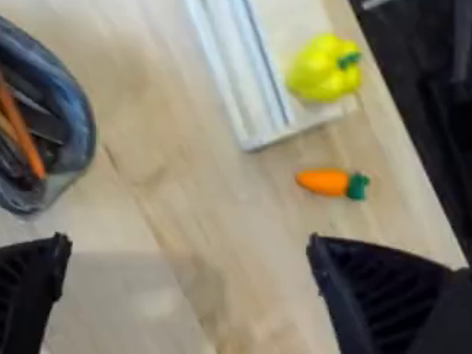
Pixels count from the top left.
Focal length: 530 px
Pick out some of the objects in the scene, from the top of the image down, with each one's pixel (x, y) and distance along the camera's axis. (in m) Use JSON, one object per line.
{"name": "yellow toy bell pepper", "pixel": [327, 69], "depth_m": 0.456}
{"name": "orange toy carrot", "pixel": [331, 182], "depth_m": 0.548}

